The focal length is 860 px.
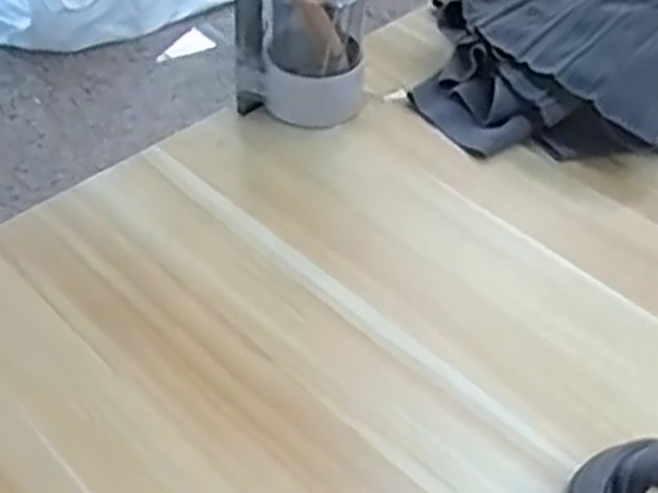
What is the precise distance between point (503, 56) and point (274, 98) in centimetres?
18.6

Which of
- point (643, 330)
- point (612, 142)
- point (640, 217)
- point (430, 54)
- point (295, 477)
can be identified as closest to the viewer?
point (295, 477)

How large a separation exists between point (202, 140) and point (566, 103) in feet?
0.93

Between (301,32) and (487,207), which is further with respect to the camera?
(301,32)

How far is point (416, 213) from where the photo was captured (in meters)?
0.65

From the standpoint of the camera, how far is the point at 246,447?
490 mm

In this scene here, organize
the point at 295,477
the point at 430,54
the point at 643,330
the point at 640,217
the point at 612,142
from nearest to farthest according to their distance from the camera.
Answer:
the point at 295,477 → the point at 643,330 → the point at 640,217 → the point at 612,142 → the point at 430,54

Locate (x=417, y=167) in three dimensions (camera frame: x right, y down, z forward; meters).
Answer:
(0.068, -0.061, 0.680)

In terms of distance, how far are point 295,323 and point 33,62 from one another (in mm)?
1626

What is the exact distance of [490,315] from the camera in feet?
1.95

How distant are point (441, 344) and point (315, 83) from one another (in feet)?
0.80

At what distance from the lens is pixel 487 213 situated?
644 mm

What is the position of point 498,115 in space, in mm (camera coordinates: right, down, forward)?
(134, -102, 701)

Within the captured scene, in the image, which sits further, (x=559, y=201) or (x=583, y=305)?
(x=559, y=201)

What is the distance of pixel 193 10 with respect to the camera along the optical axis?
2222mm

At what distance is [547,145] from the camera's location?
0.70 metres

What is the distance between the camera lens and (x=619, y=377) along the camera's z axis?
0.55 meters

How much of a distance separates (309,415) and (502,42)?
0.37m

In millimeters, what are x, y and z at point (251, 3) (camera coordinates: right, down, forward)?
(-59, -182, 662)

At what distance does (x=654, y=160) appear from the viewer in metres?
0.70

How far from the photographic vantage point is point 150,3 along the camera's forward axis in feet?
7.02

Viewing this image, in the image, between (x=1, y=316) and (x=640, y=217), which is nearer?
(x=1, y=316)

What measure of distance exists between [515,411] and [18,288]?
32.1 cm
